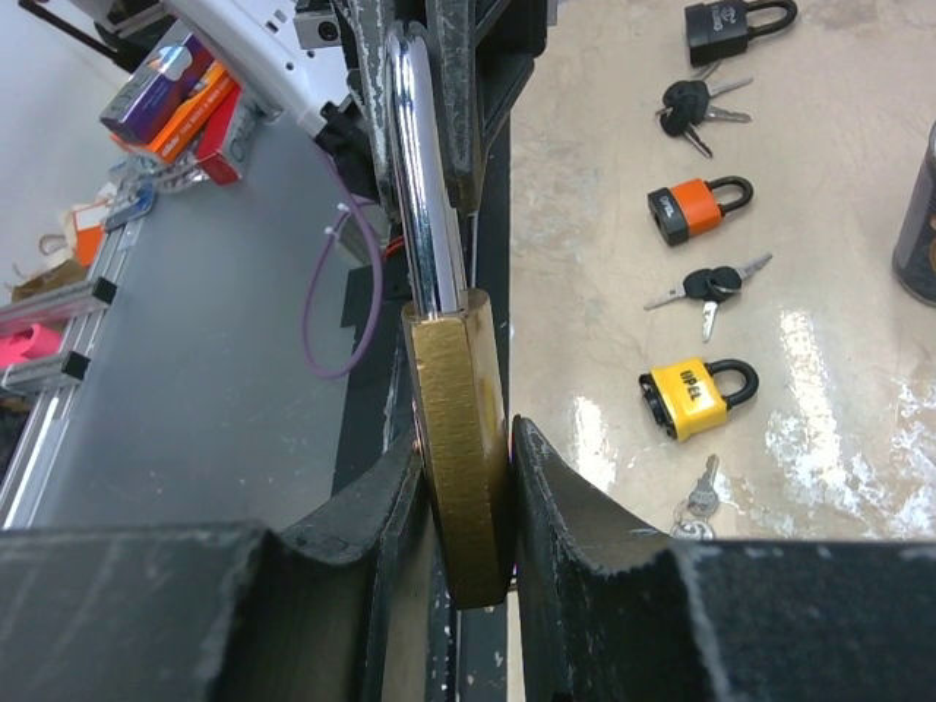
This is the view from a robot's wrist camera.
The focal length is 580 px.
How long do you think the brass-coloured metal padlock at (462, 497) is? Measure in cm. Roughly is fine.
6 cm.
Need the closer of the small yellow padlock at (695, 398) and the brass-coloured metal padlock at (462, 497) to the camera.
the brass-coloured metal padlock
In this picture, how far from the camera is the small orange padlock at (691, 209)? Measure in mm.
Roughly 423 mm.
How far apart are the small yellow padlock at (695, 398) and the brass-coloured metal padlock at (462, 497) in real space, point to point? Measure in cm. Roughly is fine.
Just about 28 cm.
